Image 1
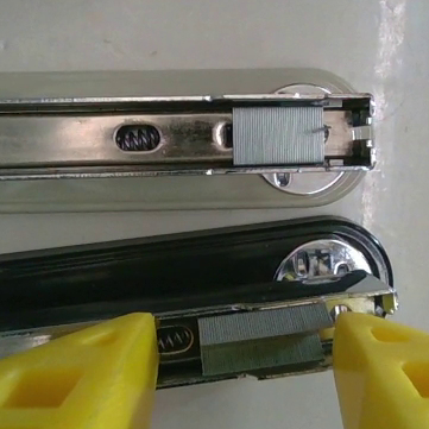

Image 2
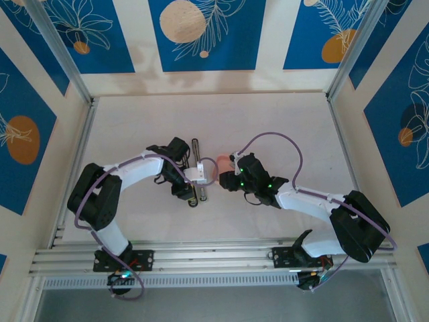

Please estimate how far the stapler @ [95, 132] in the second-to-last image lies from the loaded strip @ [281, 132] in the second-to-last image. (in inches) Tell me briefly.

Somewhere around 1.5 inches.

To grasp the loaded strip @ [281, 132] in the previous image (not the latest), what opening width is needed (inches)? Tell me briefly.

Around 0.5 inches, I'd say.

